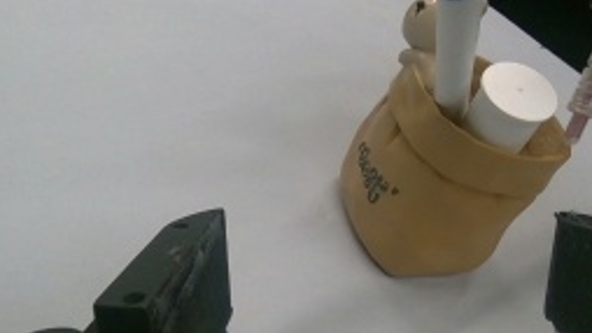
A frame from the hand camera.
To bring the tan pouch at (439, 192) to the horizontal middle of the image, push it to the left.
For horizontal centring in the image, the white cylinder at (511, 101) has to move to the left.
